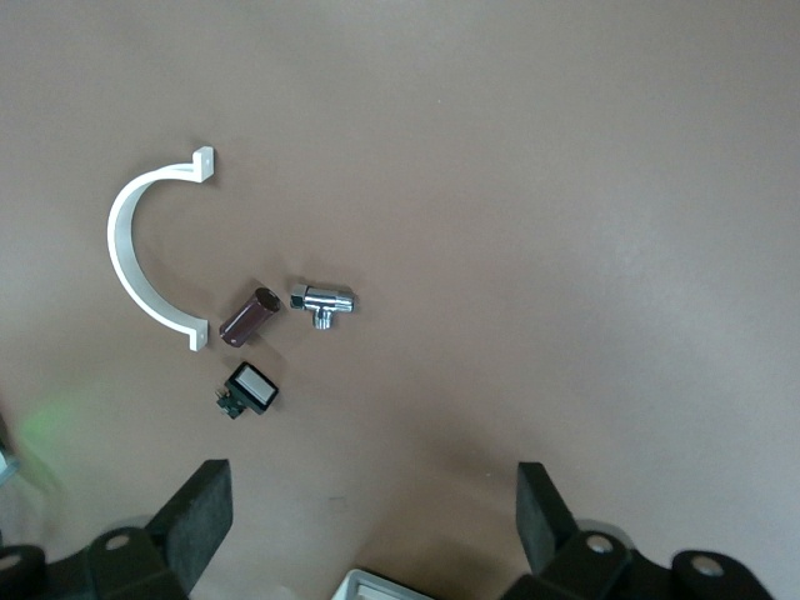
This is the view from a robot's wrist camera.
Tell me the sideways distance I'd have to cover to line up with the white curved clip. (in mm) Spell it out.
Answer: left one hundred sixty-seven millimetres
